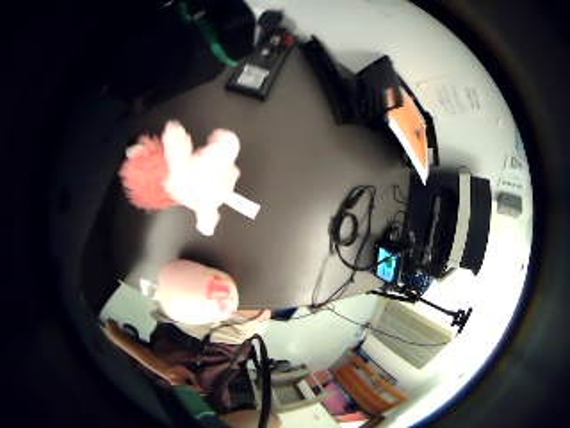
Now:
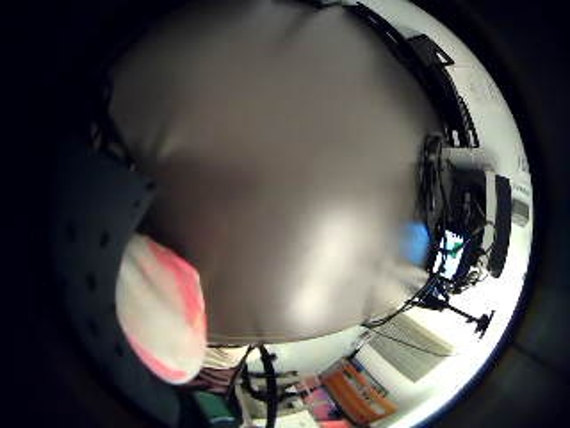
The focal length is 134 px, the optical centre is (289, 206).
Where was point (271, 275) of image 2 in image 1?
[253, 278]
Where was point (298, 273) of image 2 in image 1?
[262, 277]
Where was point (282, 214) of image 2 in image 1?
[253, 261]
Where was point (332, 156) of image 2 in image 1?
[267, 241]
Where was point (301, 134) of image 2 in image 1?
[255, 237]
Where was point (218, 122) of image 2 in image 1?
[229, 238]
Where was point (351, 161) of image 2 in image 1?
[276, 239]
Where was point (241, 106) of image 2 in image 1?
[235, 232]
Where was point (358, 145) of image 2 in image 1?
[279, 232]
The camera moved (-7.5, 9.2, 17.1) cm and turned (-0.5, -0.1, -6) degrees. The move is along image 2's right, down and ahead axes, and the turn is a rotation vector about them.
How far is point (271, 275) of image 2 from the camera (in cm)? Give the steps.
Match in image 1: (253, 278)
Lens distortion: too large to triangulate
Estimated depth ≈ 7.9 cm
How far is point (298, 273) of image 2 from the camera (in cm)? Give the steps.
Match in image 1: (262, 277)
Lens distortion: too large to triangulate
Estimated depth ≈ 8.6 cm
